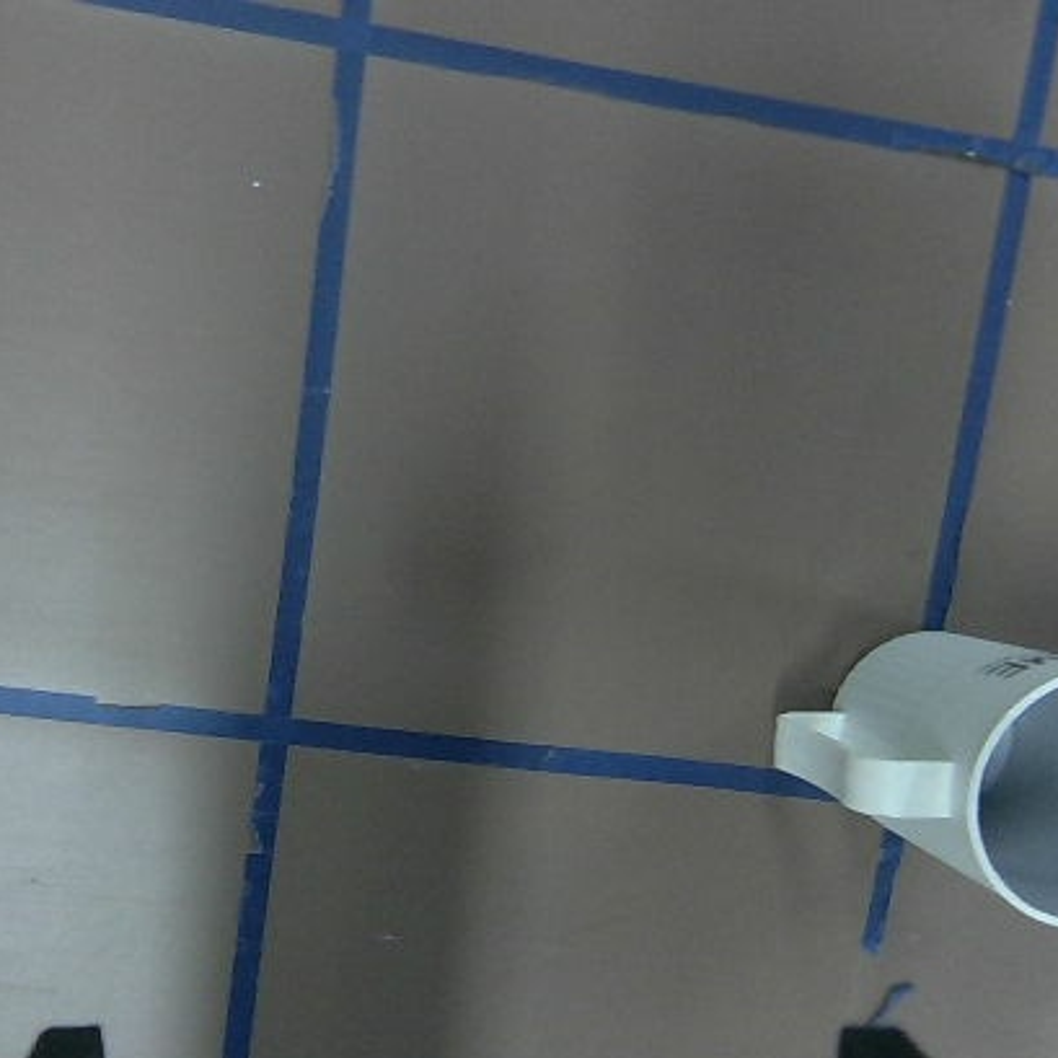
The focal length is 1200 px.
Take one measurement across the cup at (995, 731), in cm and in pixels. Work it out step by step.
Actual size ≈ 7.5 cm
Edges: (968, 874), (1011, 648)
Apparent size = √((1011 − 968)² + (874 − 648)²) = 230 px
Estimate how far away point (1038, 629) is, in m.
0.459
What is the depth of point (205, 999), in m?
0.443
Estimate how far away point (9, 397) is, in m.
0.406
